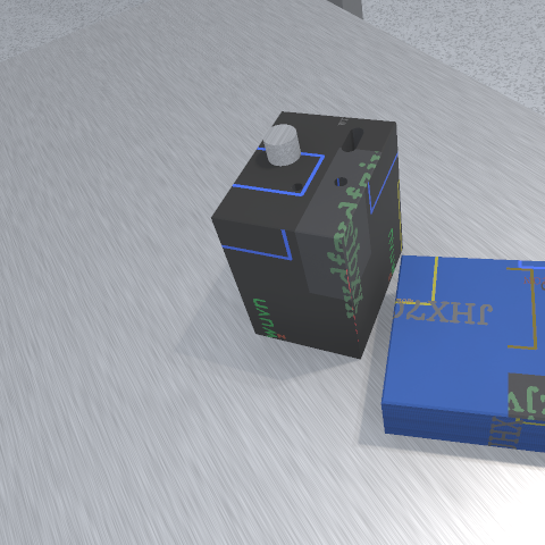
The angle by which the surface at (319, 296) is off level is 90°.
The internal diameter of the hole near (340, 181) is 5 mm.
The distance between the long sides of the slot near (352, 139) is 6 mm.
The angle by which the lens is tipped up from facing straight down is 43°.
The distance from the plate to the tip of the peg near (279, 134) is 11 mm.
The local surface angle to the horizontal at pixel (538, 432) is 90°.
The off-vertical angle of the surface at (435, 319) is 90°.
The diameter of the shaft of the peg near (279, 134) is 14 mm.
